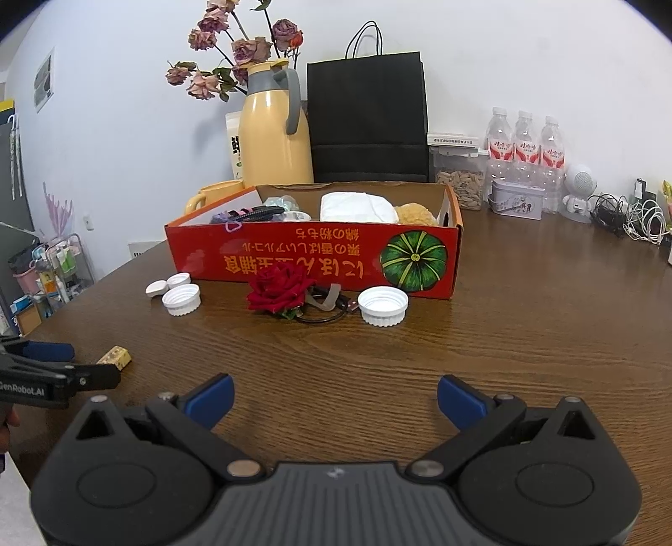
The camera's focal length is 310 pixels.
<question>Can you tell how far point 432,75 is from the camera, in cm? Tell me briefly.</question>
<answer>Point 432,75 appears at a camera distance of 54.8 centimetres.</answer>
<question>Depth estimate for point 285,344, please. (in cm) Tell me briefly.</question>
<answer>In this image, the depth of point 285,344 is roughly 24.0 centimetres.</answer>
<question>If I'm looking through this camera, how far away is point 189,111, in cm? Tell me briefly.</question>
<answer>Point 189,111 sits 77.8 centimetres from the camera.</answer>
<question>What distance separates point 317,135 from the camera, in cm? Tell me briefly.</question>
<answer>Along the camera's viewing axis, point 317,135 is 61.5 centimetres out.</answer>
<question>Tell me: point 561,379 or point 75,316, which is nearer the camera? Tell me briefly.</question>
<answer>Of the two, point 561,379 and point 75,316, the one nearest the camera is point 561,379.</answer>
<question>Would you say point 223,450 lies more than 2 centimetres from where the camera is? (Y/N)</question>
<answer>Y.</answer>
